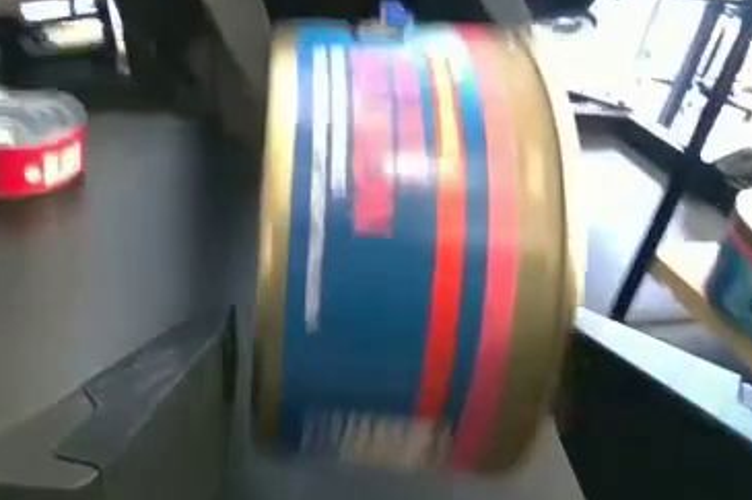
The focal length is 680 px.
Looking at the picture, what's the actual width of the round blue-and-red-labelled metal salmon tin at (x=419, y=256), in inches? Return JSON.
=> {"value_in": 1.7}
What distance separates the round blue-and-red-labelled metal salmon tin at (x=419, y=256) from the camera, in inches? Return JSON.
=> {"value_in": 3.5}
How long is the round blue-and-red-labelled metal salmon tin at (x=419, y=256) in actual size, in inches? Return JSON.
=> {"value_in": 2.7}
